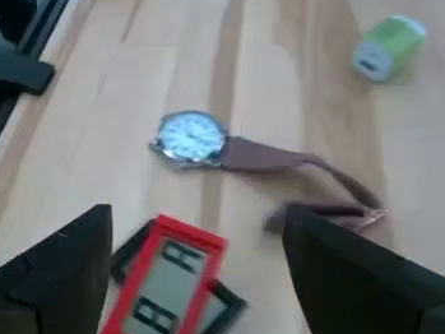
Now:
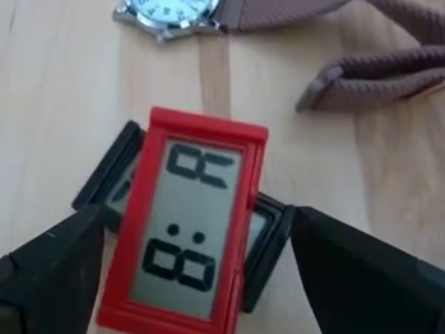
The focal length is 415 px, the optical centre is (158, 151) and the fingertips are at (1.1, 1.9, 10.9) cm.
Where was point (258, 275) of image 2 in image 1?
out of view
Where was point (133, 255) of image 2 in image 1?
[128, 304]
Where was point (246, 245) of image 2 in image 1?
[202, 313]
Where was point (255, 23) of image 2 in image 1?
[243, 166]
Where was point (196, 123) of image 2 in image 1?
[182, 228]
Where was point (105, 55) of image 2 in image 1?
[138, 172]
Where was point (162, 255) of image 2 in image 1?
[146, 308]
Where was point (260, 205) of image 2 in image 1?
[220, 293]
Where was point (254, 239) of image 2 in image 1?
[212, 315]
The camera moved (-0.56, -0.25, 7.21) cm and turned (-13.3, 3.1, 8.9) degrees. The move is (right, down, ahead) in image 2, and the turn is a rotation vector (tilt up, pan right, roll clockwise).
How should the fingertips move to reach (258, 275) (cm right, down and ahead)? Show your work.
Same point in image 1: out of view, so can't triangulate
Depth ~ 12.2 cm
Right of the camera = (x - centre x) * depth / focal length = (258 - 158) * 12.2 / 415 = 2.9 cm
Down from the camera = (y - centre y) * depth / focal length = (275 - 151) * 12.2 / 415 = 3.6 cm
From the fingertips = (right, down, depth) - fingertips = (2.9, 3.6, 12.2) - (1.1, 1.9, 10.9) = (1.8, 1.7, 1.3) cm
Between the fingers? no
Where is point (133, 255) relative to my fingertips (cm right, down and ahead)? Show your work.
Same point in image 1: (128, 304)
Lens distortion: small
Corrected for the turn = (128, 304) rotated by (13.3, -3.1, -8.9) degrees = (123, 206)
Disparity in y = 206 - 255 = -49 px
Pixels from centre = 206 - 151 = 55 px
Depth = (focal length * move down - pixels from centre * move ahead) / disparity = (415 * (-0.25) - 55 * 7.21) / (-49) = (-103.75 - 396.55) / (-49) = -500.3 / (-49) = 10.2 cm
Right of the camera = (x - centre x) * depth / focal length = (133 - 158) * 10.2 / 415 = -0.6 cm
Down from the camera = (y - centre y) * depth / focal length = (255 - 151) * 10.2 / 415 = 2.6 cm
From the fingertips = (right, down, depth) - fingertips = (-0.6, 2.6, 10.2) - (1.1, 1.9, 10.9) = (-1.7, 0.7, -0.7) cm
Between the fingers? yes
